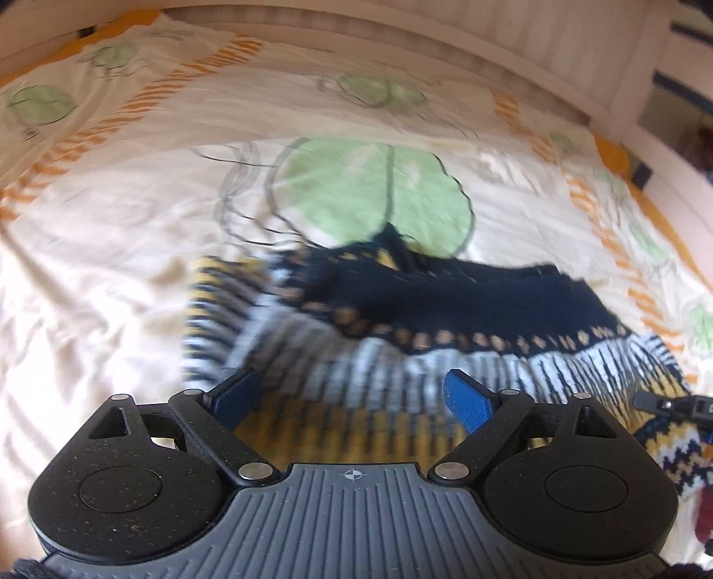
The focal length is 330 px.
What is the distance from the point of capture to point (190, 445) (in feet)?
0.230

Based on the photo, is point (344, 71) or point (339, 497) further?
point (344, 71)

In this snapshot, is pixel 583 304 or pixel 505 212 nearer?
pixel 583 304

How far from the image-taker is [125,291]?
0.186m

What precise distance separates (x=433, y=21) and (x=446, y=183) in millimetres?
836

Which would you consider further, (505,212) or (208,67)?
(208,67)

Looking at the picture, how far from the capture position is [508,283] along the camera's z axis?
0.259 metres

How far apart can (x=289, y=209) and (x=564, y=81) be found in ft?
4.018

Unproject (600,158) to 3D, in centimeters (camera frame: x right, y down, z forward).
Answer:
(81.1, -46.5, 79.3)

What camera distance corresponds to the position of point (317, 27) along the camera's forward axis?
81.8cm

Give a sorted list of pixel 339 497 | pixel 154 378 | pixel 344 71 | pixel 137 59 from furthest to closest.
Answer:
pixel 344 71, pixel 137 59, pixel 154 378, pixel 339 497

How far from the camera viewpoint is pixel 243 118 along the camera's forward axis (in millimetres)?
406

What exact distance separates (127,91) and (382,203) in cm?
55.6

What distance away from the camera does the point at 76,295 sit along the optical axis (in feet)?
0.566

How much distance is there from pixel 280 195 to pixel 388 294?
0.165 m

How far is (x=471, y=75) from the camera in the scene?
89.4 centimetres

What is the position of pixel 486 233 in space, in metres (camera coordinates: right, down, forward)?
(0.148, -0.074, 0.343)

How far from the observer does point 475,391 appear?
0.107m

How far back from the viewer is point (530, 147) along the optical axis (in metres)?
0.644

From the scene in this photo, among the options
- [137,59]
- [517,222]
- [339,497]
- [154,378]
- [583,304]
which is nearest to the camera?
[339,497]

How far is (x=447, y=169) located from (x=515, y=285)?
232 mm

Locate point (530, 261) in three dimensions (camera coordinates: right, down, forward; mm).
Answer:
(193, -42, 324)

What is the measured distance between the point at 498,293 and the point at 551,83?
1.146 meters
